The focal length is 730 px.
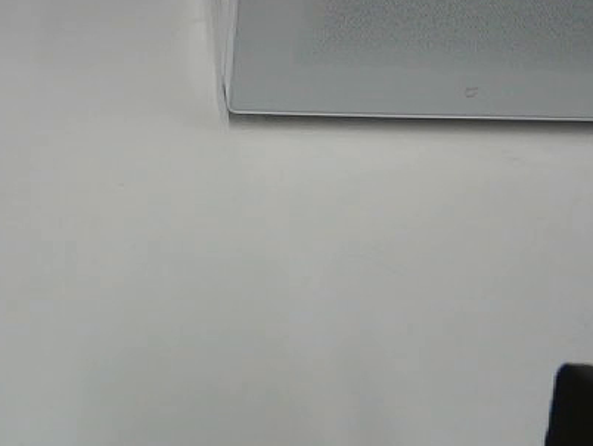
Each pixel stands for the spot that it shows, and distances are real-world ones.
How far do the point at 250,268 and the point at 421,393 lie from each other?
125 millimetres

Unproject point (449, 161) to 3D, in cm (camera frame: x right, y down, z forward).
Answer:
(11.0, -4.4, 53.2)

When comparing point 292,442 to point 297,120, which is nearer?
point 292,442

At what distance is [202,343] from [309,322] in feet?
0.209

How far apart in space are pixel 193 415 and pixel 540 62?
0.336 m

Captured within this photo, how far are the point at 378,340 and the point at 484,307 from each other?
0.073 meters

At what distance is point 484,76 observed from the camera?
1.705ft

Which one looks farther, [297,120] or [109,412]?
[297,120]

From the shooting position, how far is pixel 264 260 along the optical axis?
45.2 centimetres

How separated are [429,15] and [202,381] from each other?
0.271 m

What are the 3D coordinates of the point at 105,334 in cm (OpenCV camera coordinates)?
(-10.7, 6.3, 40.3)

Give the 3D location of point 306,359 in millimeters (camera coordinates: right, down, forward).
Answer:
(5, 77, 410)

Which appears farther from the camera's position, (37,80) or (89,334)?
(37,80)

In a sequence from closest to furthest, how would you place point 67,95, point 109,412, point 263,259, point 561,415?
point 561,415
point 109,412
point 263,259
point 67,95

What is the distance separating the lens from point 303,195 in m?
0.490

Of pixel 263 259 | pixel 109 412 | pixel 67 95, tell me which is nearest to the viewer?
pixel 109 412

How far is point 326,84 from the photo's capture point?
1.670 feet

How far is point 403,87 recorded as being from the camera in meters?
0.519

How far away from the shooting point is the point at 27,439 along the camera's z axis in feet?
1.175

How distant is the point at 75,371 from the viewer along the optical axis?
386 millimetres

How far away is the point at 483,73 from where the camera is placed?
51.7cm

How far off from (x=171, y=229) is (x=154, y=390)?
11.3 cm

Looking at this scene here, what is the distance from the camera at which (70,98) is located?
0.527 meters
